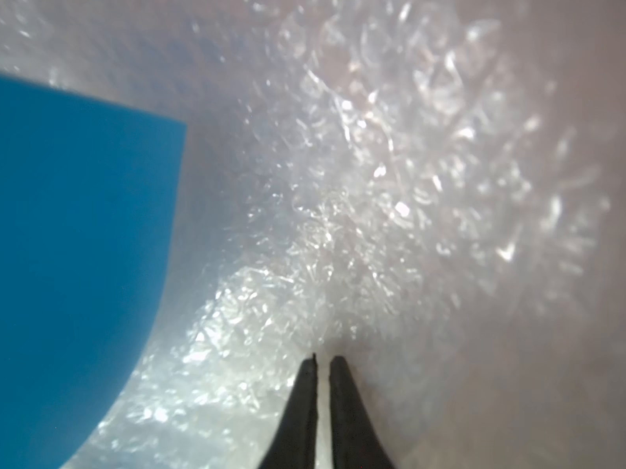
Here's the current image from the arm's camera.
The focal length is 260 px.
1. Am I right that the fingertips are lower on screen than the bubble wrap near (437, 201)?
Yes
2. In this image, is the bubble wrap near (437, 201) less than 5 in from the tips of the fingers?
Yes
